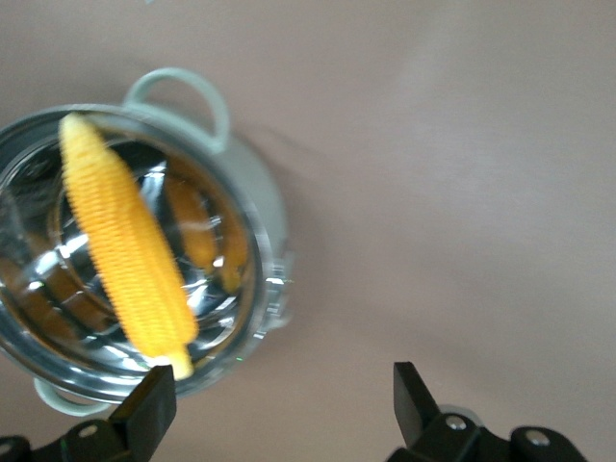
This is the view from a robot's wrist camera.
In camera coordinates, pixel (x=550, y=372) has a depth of 0.457 m.
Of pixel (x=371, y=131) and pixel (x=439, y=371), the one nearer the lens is pixel (x=371, y=131).
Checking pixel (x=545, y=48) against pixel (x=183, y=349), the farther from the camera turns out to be pixel (x=545, y=48).
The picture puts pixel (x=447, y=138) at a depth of 0.378 m.
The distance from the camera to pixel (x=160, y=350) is 0.287 m.
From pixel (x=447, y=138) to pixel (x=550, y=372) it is 0.323 m.
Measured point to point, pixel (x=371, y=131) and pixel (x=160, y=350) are 0.278 m apart.
